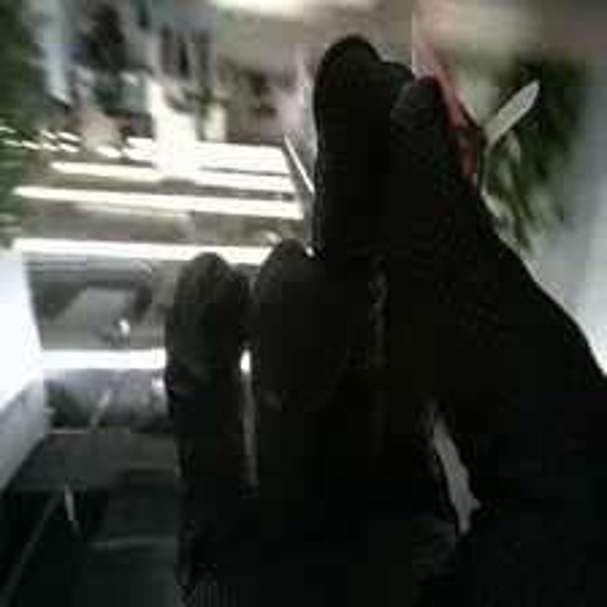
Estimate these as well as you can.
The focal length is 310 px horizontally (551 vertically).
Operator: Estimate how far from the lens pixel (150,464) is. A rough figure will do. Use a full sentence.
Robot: The camera depth at pixel (150,464) is 10 ft.
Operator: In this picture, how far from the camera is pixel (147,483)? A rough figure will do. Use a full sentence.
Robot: The camera sees pixel (147,483) at a depth of 10 ft.
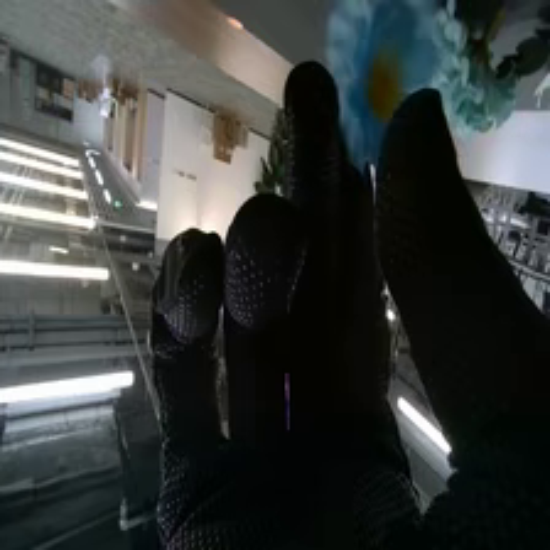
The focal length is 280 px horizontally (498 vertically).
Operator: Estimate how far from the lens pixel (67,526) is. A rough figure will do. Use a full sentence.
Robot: The camera depth at pixel (67,526) is 8 ft.
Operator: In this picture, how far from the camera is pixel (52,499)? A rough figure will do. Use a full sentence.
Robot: The camera sees pixel (52,499) at a depth of 8 ft.
